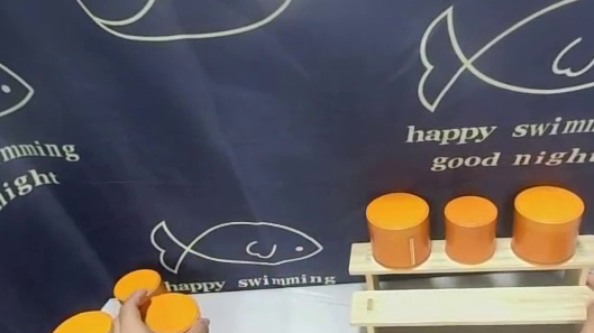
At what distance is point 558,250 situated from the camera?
1.862ft

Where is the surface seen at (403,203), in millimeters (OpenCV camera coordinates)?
(124, 47, 600)

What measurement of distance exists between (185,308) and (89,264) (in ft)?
0.751

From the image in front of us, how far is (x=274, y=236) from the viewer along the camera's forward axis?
27.30 inches

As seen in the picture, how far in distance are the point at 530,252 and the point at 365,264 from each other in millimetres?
195

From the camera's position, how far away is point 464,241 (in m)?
0.587

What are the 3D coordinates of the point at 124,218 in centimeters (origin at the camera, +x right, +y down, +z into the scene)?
(-22.4, 7.8, 72.1)

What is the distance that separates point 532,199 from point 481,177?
0.063 meters

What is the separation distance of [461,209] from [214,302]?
400mm

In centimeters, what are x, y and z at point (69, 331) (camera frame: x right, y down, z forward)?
(-25.6, 20.9, 61.6)

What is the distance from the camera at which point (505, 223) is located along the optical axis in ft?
2.036

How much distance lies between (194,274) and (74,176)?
0.739 ft

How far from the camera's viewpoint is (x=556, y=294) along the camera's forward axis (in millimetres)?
580

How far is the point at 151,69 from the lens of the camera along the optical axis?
0.545m

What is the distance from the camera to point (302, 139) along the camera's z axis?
0.577 metres

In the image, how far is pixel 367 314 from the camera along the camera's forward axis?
61.7 centimetres

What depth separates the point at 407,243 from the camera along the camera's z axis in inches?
23.05
